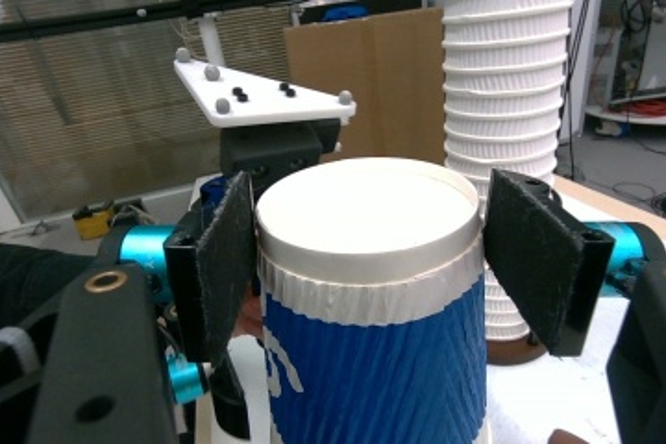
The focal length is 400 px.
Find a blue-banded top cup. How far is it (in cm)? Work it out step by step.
Position in the image: (369, 221)
Edges: (263, 305), (481, 298)
Size in the image = √((481 − 263)² + (305 − 298)²) = 218 px
Real size ≈ 5.1 cm
Depth = focal length × real size / size in the image = 400 × 5.1 / 218 = 9.4 cm
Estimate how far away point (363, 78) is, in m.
1.84
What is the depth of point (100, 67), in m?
2.19
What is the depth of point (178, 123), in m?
2.44
